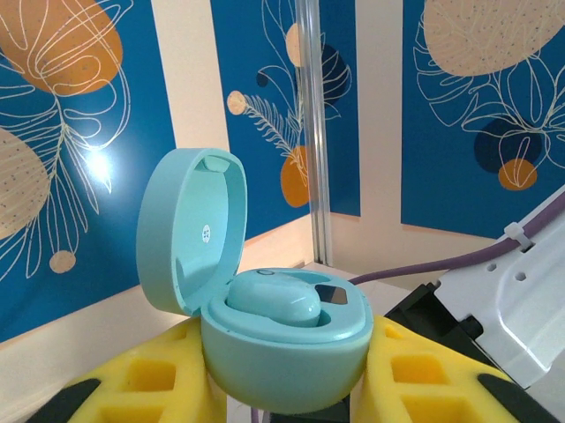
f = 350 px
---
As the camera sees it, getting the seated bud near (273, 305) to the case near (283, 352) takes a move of 0.2 centimetres to the right, 0.6 centimetres down and 1.0 centimetres back.
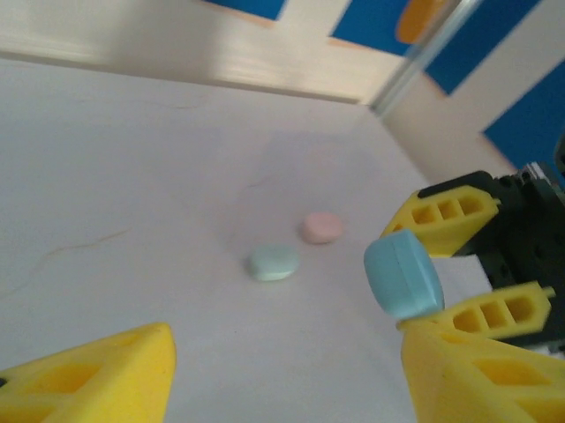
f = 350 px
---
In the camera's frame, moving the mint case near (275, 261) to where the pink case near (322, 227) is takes 6.4 centimetres to the right, 3.6 centimetres up and 7.3 centimetres forward.
